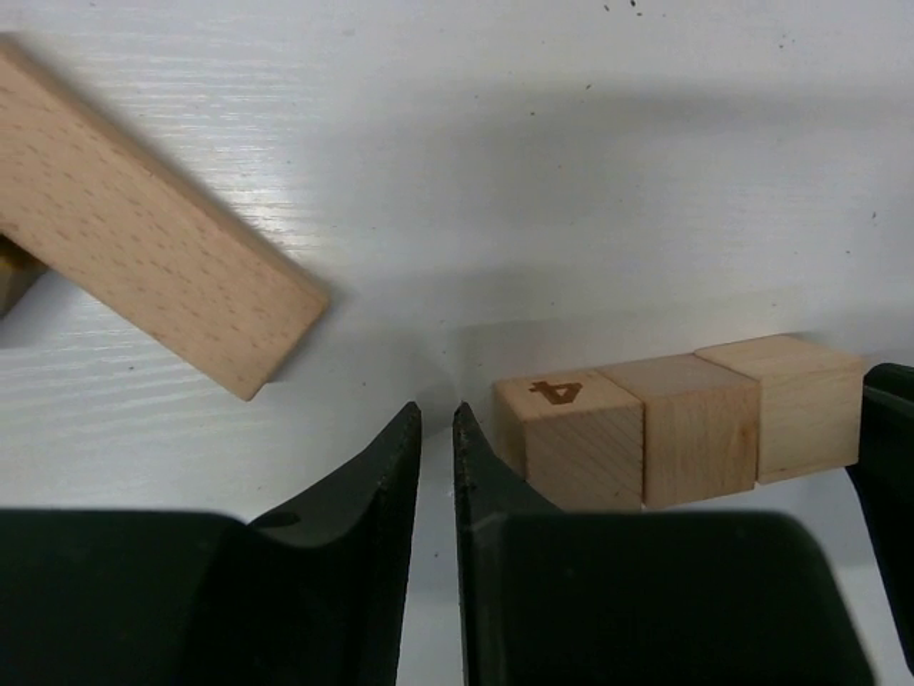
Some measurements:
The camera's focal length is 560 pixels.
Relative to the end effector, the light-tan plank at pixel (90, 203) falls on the left.
